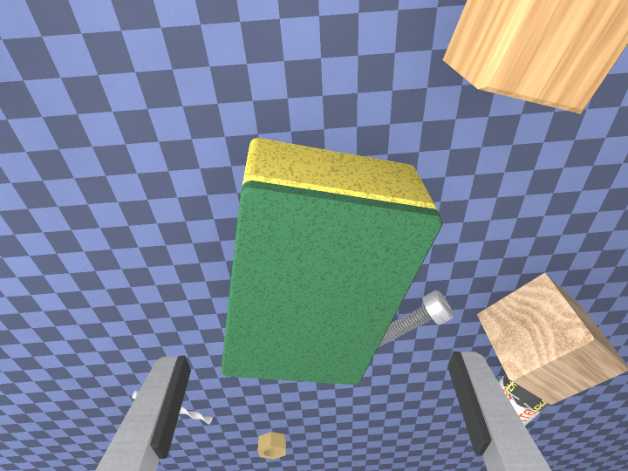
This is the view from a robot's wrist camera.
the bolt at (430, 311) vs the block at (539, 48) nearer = block
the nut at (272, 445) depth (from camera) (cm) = 27
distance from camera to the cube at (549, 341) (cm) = 17
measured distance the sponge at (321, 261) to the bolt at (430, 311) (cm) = 8
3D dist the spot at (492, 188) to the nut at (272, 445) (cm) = 23
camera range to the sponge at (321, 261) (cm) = 12
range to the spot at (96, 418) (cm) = 25
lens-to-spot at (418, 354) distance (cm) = 22
